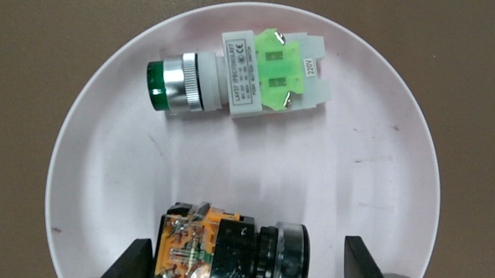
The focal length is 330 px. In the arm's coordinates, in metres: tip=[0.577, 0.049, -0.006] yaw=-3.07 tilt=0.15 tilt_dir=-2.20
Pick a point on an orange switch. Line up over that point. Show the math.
Orange switch: pixel (229, 253)
Spot straight below the gripper: (250, 245)
Gap right in the picture ≈ -0.010 m
Gap up in the picture ≈ 0.006 m (as if seen from straight overhead; perspective puts the point's pixel below the landing spot)
Picture right, in the arm's axes = (cos(yaw), sin(yaw)) = (cos(-3.07), sin(-3.07)) = (-0.997, -0.072)
Picture up, in the arm's axes = (-sin(yaw), cos(yaw)) = (0.072, -0.997)
Move = gap right × picture right + gap up × picture up = -0.010 × (-0.997, -0.072) + 0.006 × (0.072, -0.997) = (0.010, -0.005) m
New position = tip + move = (0.577, 0.049) + (0.010, -0.005) = (0.587, 0.044) m
Length of the move = √(0.010² + (-0.005)²) = 0.011 m
Lined up before moving (within 0.02 m)? 0.011 < 0.02, so yes
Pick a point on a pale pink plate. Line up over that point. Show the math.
Pale pink plate: pixel (378, 169)
Spot straight below the gripper: (250, 245)
Gap right in the picture ≈ 0.071 m
Gap up in the picture ≈ 0.035 m
Picture right, in the arm's axes = (cos(yaw), sin(yaw)) = (cos(-3.07), sin(-3.07)) = (-0.997, -0.072)
Picture up, in the arm's axes = (-sin(yaw), cos(yaw)) = (0.072, -0.997)
Move = gap right × picture right + gap up × picture up = 0.071 × (-0.997, -0.072) + 0.035 × (0.072, -0.997) = (-0.068, -0.040) m
New position = tip + move = (0.577, 0.049) + (-0.068, -0.040) = (0.509, 0.009) m
Length of the move = √((-0.068)² + (-0.040)²) = 0.079 m
Lined up before moving (within 0.02 m)? 0.079 ≥ 0.02, so no
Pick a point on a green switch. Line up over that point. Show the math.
Green switch: pixel (238, 74)
Spot straight below the gripper: (250, 245)
Gap right in the picture ≈ -0.004 m
Gap up in the picture ≈ 0.083 m
Picture right, in the arm's axes = (cos(yaw), sin(yaw)) = (cos(-3.07), sin(-3.07)) = (-0.997, -0.072)
Picture up, in the arm's axes = (-sin(yaw), cos(yaw)) = (0.072, -0.997)
Move = gap right × picture right + gap up × picture up = -0.004 × (-0.997, -0.072) + 0.083 × (0.072, -0.997) = (0.010, -0.082) m
New position = tip + move = (0.577, 0.049) + (0.010, -0.082) = (0.587, -0.033) m
Length of the move = √(0.010² + (-0.082)²) = 0.083 m
Lined up before moving (within 0.02 m)? 0.083 ≥ 0.02, so no
